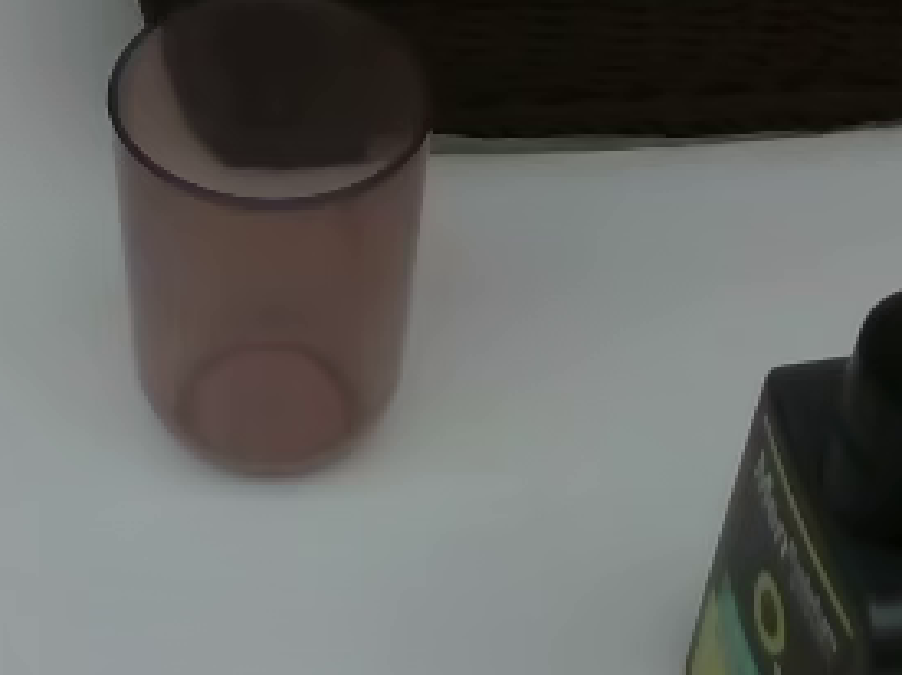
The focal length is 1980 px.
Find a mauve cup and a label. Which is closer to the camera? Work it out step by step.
Mauve cup: pixel (273, 113), depth ≈ 43.8 cm
Label: pixel (775, 627), depth ≈ 37.3 cm
Depths: 37.3 < 43.8
Closer to the camera: label
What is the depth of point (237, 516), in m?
0.465
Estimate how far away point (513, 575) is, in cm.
45.7
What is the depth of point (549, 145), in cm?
55.1
